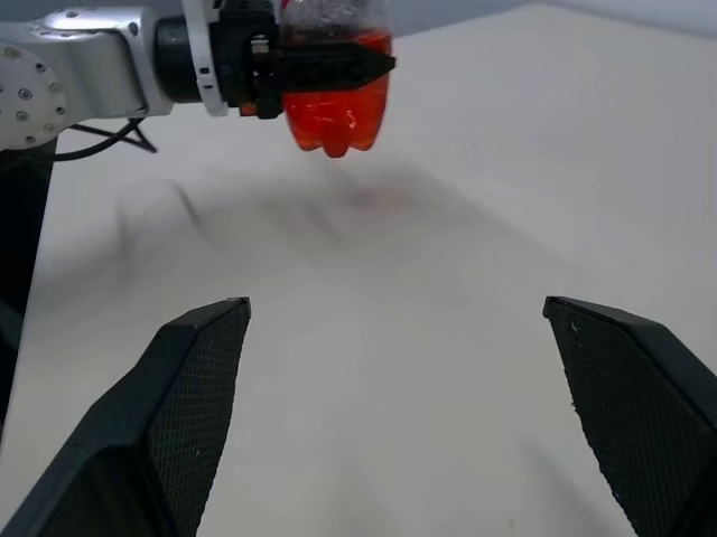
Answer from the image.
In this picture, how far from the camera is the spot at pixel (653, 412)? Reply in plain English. The camera is separated from the spot at pixel (653, 412) by 6.7 centimetres.
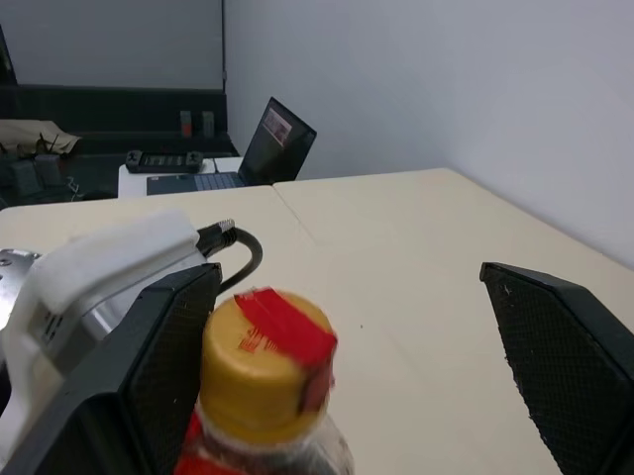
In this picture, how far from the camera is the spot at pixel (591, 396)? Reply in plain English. The camera is separated from the spot at pixel (591, 396) by 6.4 centimetres.
